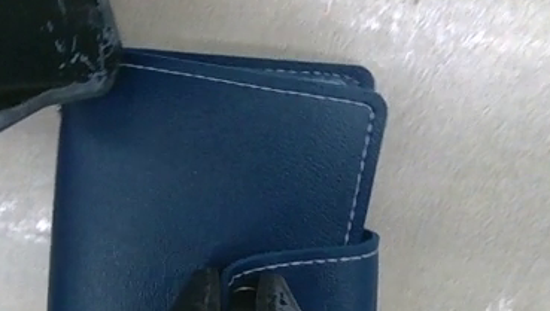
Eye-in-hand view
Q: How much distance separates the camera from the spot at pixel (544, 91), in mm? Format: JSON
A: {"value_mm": 162}
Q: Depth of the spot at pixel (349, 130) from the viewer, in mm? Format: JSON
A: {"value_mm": 146}
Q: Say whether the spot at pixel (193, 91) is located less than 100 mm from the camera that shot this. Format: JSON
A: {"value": false}
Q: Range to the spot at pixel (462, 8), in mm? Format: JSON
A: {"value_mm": 160}
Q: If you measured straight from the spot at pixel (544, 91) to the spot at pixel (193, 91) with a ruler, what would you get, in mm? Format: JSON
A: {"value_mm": 86}
